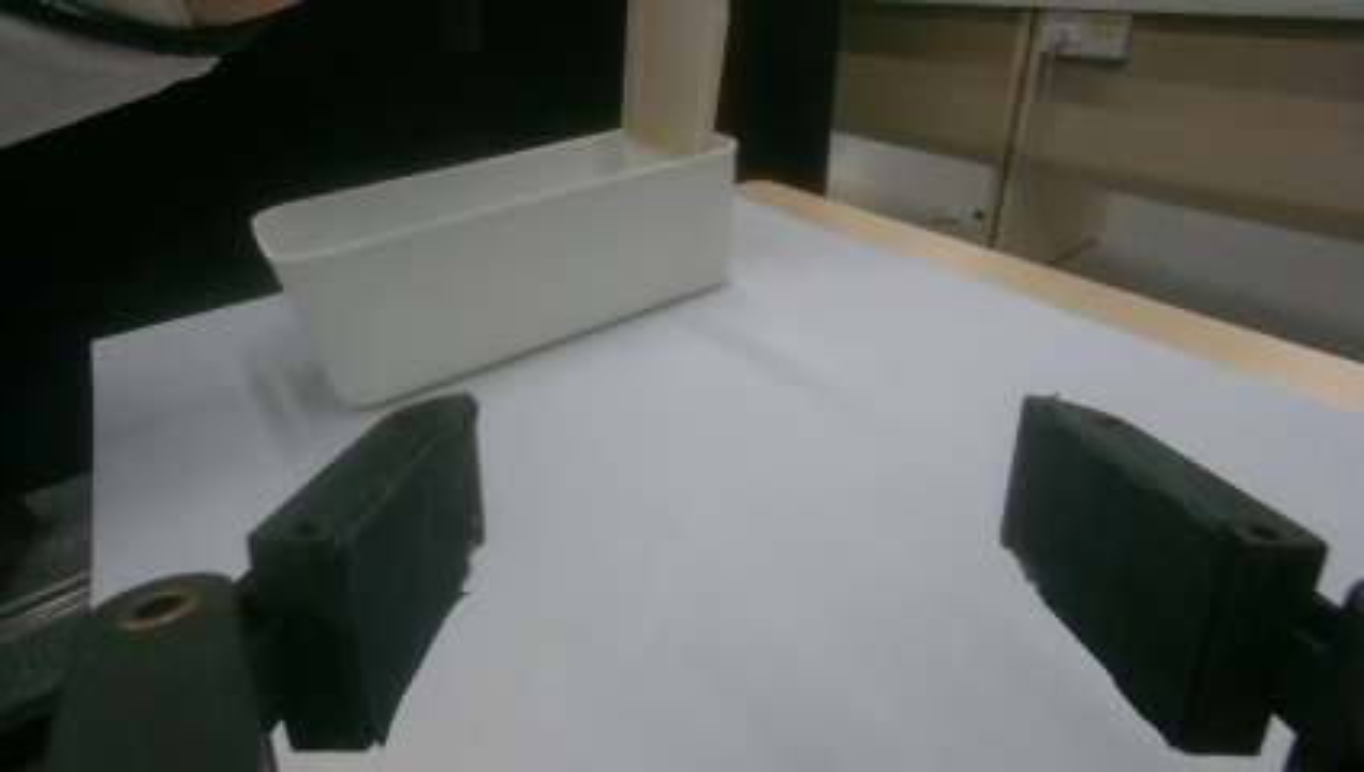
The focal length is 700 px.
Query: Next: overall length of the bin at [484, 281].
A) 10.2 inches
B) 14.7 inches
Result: A
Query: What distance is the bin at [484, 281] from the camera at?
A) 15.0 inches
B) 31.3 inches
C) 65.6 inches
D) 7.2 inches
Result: A
